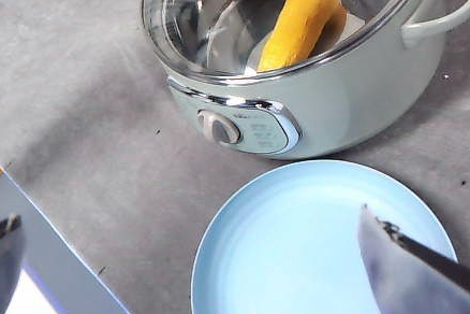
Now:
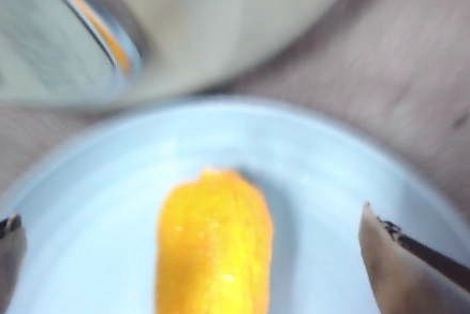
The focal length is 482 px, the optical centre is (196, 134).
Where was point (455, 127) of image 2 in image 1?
[460, 185]
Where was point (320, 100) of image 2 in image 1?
[390, 165]
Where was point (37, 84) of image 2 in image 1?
[256, 144]
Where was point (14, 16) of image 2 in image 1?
[255, 120]
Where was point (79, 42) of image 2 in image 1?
[276, 130]
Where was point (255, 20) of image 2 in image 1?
[350, 125]
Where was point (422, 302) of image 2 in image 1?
on the gripper
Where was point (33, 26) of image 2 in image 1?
[261, 124]
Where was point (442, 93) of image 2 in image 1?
[457, 167]
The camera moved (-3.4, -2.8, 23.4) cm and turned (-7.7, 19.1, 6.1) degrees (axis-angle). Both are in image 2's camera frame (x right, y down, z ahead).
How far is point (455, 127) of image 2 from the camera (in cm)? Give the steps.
In image 1: (460, 185)
Lens distortion: small
With the camera's turn undone = (460, 185) rotated by (7.7, -19.1, -6.1) degrees = (278, 100)
Disparity in x = 278 - 455 = -177 px
Pixels from centre = 278 - 196 = 82 px
Depth = (focal length * move right - pixels from centre * move ahead) / disparity = (482 * (-3.4) - 82 * 23.4) / (-177) = (-1638.8 - 1918.8) / (-177) = -3557.6 / (-177) = 20.1 cm
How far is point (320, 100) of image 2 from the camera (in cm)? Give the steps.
In image 1: (390, 165)
Lens distortion: small
With the camera's turn undone = (390, 165) rotated by (7.7, -19.1, -6.1) degrees = (219, 89)
Disparity in x = 219 - 320 = -101 px
Pixels from centre = 219 - 196 = 23 px
Depth = (focal length * move right - pixels from centre * move ahead) / disparity = (482 * (-3.4) - 23 * 23.4) / (-101) = (-1638.8 - 538.2) / (-101) = -2177 / (-101) = 21.6 cm
